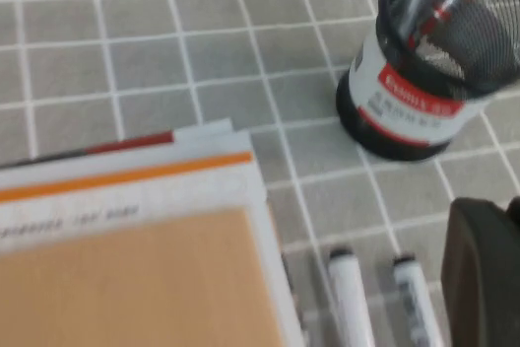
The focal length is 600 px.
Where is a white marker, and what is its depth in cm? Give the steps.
Position in the image: (354, 321)
Opposite edges: (337, 301), (364, 295)
Apparent size = √((364 − 337)² + (301 − 295)²) = 28 px
Physical size ≈ 1.5 cm
Distance = focal length × physical size ÷ apparent size = 600 × 1.5 ÷ 28 = 32.1 cm
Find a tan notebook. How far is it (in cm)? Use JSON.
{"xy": [174, 282], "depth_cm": 30.1}
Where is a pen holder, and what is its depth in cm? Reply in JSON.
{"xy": [405, 100], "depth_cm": 33.7}
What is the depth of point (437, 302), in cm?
35.1
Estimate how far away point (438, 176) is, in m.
0.40
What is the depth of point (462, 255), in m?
0.10
